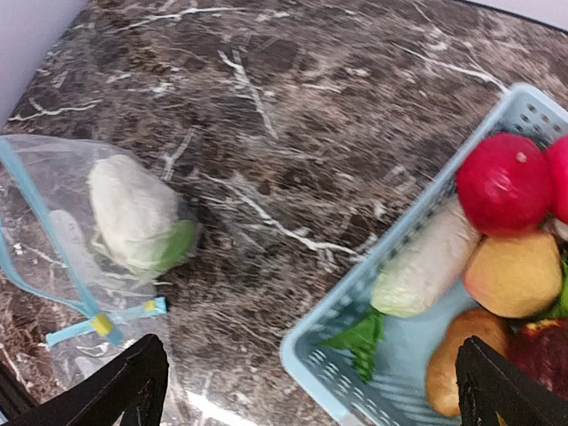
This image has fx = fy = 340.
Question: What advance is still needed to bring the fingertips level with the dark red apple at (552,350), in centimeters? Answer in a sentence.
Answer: Along the tool axis, the dark red apple at (552,350) sits beyond the tool tip by 3.9cm.

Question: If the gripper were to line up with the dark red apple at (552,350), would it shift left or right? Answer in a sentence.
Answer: For alignment with the dark red apple at (552,350), the direction of travel is right.

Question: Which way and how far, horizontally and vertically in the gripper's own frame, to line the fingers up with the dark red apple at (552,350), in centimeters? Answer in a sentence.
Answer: In the gripper's own frame, pointing the fingers straight at the dark red apple at (552,350) calls for a shift of 15.0cm right and 7.4cm down.

